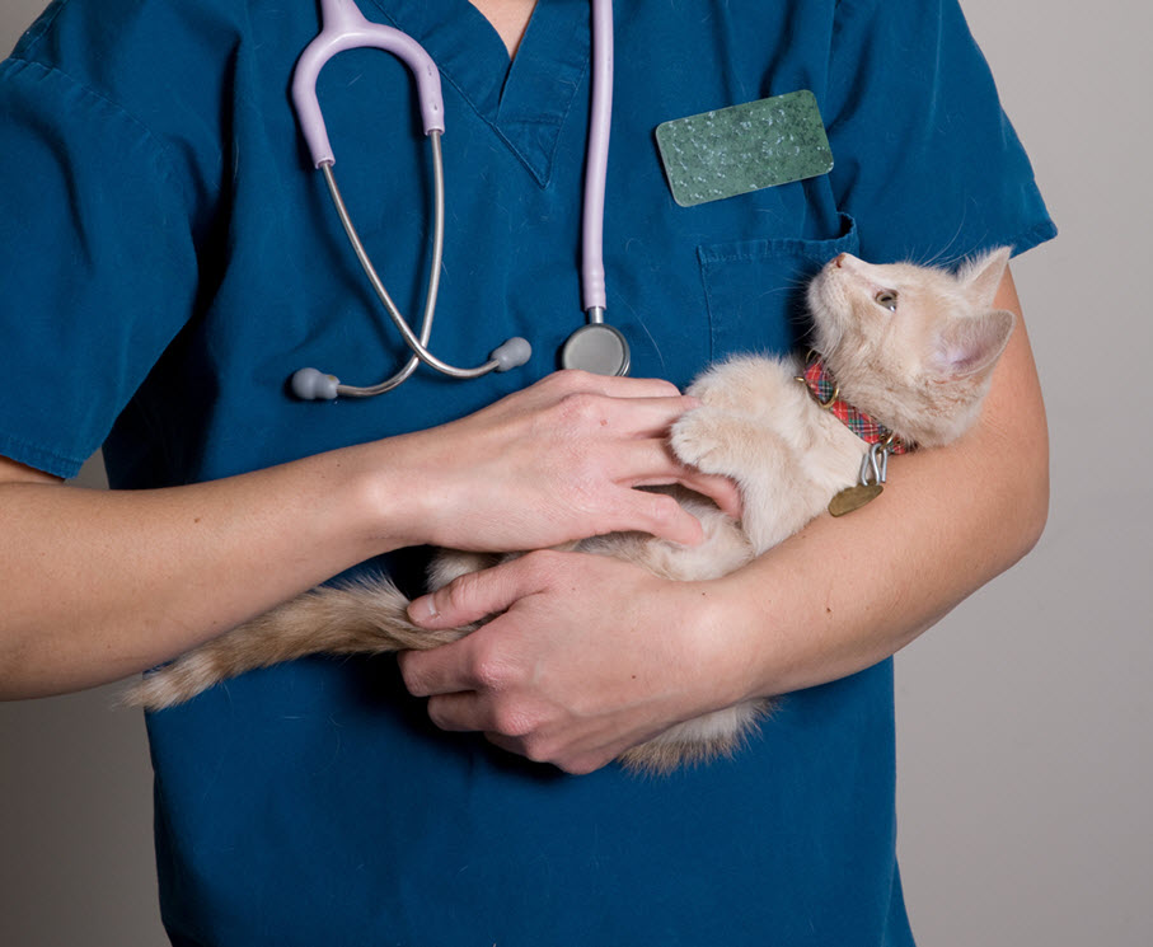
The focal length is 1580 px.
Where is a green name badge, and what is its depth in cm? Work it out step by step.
Pixel: (744, 148)
Edge pixels: (665, 165), (824, 130)
Size in pixels = √((824 − 665)² + (165 − 130)²) = 163 px
True size ≈ 7.1 cm
Depth = focal length × true size / size in pixels = 1580 × 7.1 / 163 = 68.8 cm
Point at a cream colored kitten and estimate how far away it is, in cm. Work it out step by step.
Pixel: (731, 434)
Edge pixels: (127, 701), (1011, 319)
Size in pixels = √((1011 − 127)² + (701 − 319)²) = 963 px
True size ≈ 43.9 cm
Depth = focal length × true size / size in pixels = 1580 × 43.9 / 963 = 72.0 cm
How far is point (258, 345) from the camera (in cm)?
64.7
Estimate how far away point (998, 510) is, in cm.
69.3
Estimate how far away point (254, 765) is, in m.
0.67
